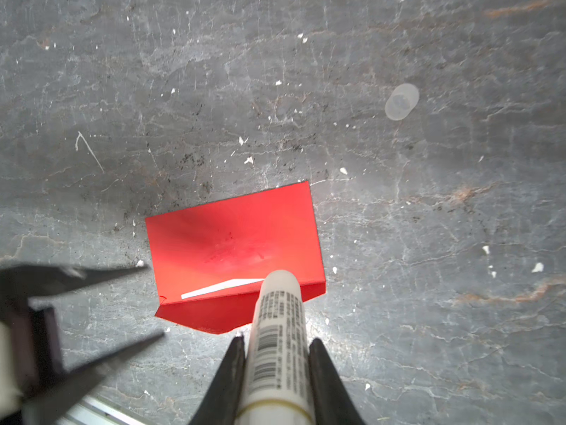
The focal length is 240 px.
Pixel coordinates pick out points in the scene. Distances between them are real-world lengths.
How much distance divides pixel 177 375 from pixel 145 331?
68 mm

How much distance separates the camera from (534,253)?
23.8 centimetres

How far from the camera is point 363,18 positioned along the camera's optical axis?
0.260 metres

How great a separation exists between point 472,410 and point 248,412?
0.316m

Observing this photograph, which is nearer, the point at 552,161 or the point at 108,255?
the point at 552,161

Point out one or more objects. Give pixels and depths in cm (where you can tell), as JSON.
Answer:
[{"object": "glue stick", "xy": [277, 367], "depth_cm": 7.6}, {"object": "clear cap", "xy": [401, 101]}, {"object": "letter", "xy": [219, 287], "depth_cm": 29.7}]

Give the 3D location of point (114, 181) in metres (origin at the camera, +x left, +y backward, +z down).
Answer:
(0.232, -0.322, -0.039)

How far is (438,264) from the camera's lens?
0.830 feet

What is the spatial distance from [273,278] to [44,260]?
413 millimetres

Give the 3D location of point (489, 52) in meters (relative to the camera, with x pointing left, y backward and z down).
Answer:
(-0.205, -0.241, -0.149)

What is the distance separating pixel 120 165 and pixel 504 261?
1.520 ft

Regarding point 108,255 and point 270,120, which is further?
point 108,255

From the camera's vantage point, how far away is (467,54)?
24.4 centimetres

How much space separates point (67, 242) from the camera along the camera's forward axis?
0.339 metres

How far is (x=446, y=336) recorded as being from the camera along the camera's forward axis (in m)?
0.254

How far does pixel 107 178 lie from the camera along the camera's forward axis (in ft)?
1.064

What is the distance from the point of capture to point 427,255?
0.835 feet

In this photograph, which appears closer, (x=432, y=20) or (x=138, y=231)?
(x=432, y=20)
